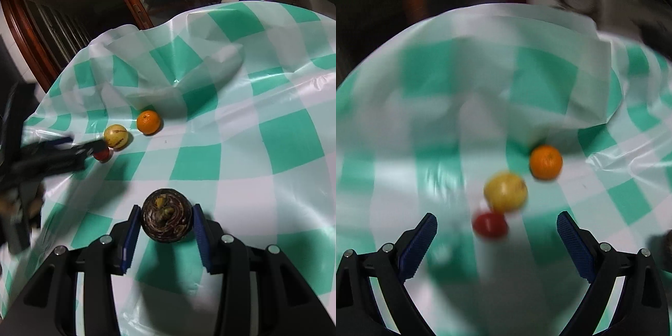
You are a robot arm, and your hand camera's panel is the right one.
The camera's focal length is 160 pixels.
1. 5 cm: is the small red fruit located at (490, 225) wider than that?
Nope
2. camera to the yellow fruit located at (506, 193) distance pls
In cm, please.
14.1 cm
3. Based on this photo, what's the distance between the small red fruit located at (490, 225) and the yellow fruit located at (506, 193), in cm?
3.2 cm
